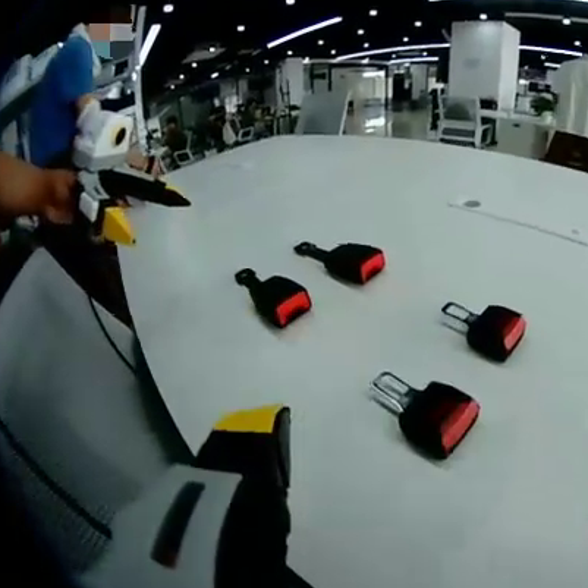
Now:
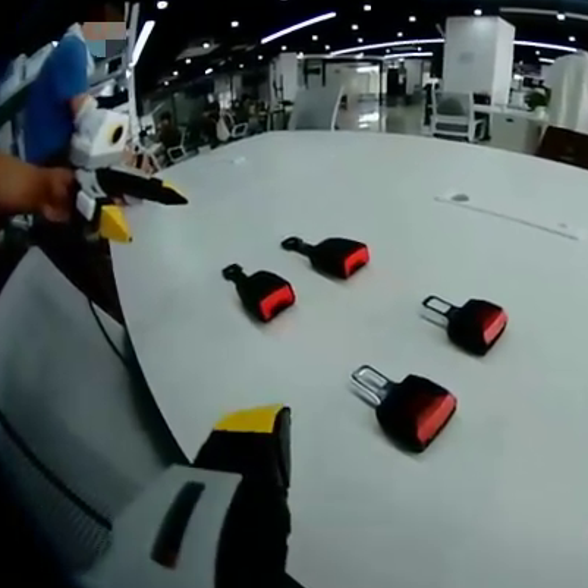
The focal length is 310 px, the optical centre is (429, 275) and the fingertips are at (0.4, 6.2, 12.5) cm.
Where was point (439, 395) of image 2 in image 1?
[462, 402]
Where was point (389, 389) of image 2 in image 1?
[411, 396]
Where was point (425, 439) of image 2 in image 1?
[449, 446]
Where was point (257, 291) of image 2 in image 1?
[272, 296]
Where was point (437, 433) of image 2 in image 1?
[460, 440]
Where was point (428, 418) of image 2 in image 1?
[452, 425]
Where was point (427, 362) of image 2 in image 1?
[447, 369]
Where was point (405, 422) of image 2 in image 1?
[429, 430]
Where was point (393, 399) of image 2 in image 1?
[416, 406]
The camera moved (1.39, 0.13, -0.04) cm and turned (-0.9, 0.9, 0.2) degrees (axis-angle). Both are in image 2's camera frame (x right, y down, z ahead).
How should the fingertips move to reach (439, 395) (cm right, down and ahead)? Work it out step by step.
Same point in image 1: (462, 402)
Lens distortion: too large to triangulate
Estimated depth ~ 21.7 cm
Right of the camera ~ 0.7 cm
Down from the camera ~ 8.8 cm
Offset = (right, down, depth) - fingertips = (0.7, 8.8, 21.7) - (0.4, 6.2, 12.5) = (0.3, 2.6, 9.2) cm
Between the fingers? no
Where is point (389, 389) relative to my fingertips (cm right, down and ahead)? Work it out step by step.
Same point in image 1: (411, 396)
Lens distortion: small
With the camera's turn undone = (411, 396) rotated by (0.9, -0.9, -0.2) degrees = (407, 391)
Disparity in x = 407 - 389 = 18 px
Pixels from centre = 407 - 429 = -22 px
Depth = (focal length * move right - pixels from centre * move ahead) / disparity = (310 * 1.39 - (-22) * (-0.04)) / 18 = (430.9 - 0.88) / 18 = 430.02 / 18 = 23.9 cm
Right of the camera ~ -3.3 cm
Down from the camera ~ 9.3 cm
Offset = (right, down, depth) - fingertips = (-3.3, 9.3, 23.9) - (0.4, 6.2, 12.5) = (-3.7, 3.1, 11.4) cm
Between the fingers? no
